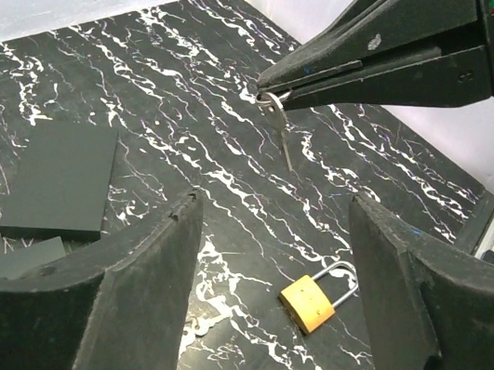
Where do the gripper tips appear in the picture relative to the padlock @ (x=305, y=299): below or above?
above
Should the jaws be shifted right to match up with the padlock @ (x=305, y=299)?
yes
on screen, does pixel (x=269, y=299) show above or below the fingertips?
below
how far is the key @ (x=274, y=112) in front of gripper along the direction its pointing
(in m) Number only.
0.025
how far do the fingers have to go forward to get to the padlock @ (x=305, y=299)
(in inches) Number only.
3.4
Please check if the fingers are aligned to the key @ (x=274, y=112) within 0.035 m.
yes
